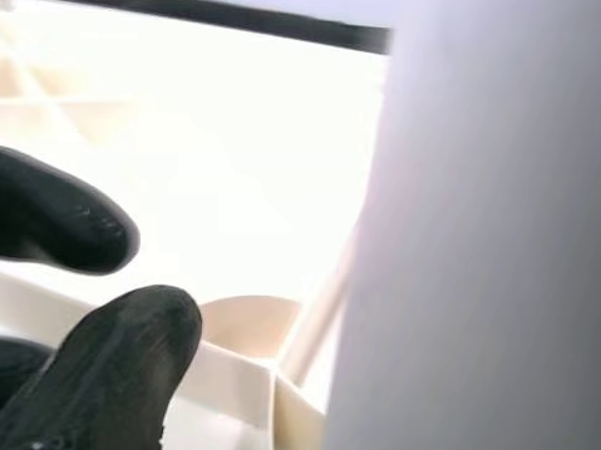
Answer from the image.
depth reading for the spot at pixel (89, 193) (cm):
10.3
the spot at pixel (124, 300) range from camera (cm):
8.6
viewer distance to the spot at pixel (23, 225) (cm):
10.0
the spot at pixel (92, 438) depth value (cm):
5.9
